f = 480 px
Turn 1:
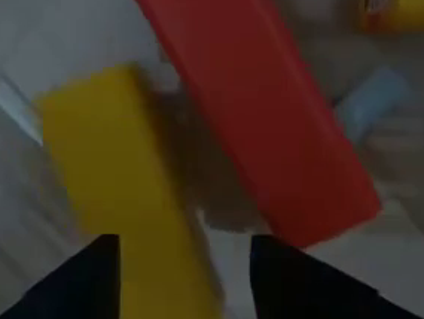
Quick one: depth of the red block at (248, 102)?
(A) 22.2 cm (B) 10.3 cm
B
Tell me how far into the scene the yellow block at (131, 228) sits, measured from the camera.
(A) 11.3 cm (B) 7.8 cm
A
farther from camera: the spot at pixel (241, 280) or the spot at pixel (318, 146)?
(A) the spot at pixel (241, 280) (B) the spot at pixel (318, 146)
A
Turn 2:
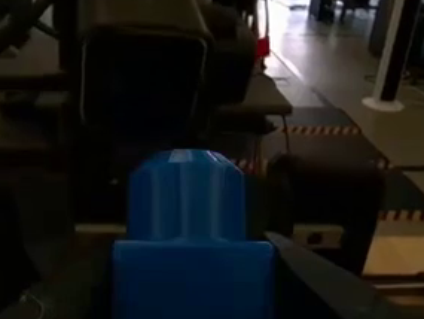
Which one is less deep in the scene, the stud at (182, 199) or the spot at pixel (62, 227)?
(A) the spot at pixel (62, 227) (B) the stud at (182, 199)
B
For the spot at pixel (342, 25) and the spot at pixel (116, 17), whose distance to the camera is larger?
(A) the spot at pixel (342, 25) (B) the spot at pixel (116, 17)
A
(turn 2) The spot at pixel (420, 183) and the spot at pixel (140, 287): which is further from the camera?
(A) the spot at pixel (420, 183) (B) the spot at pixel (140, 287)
A
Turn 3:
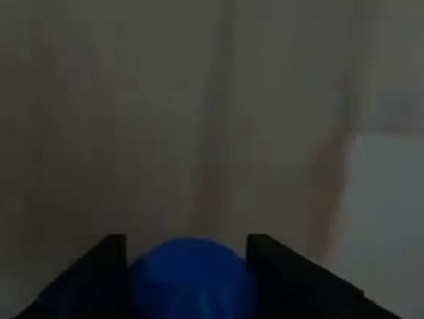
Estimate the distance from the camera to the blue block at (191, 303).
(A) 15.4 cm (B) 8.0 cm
B
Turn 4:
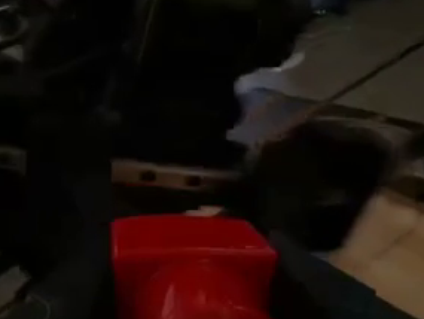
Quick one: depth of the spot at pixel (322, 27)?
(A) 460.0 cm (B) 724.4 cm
A
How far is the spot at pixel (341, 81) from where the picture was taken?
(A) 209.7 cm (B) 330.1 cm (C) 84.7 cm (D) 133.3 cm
B
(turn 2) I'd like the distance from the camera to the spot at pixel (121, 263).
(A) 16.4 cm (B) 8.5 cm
B
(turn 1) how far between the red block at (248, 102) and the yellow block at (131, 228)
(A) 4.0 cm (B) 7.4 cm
A
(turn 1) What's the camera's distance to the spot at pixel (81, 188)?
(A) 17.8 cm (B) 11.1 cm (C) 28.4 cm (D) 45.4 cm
B
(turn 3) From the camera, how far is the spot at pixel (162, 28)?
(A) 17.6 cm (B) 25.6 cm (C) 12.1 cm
C
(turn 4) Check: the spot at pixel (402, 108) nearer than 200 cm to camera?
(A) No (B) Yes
A
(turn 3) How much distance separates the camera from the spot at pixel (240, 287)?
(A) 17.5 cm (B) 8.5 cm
B
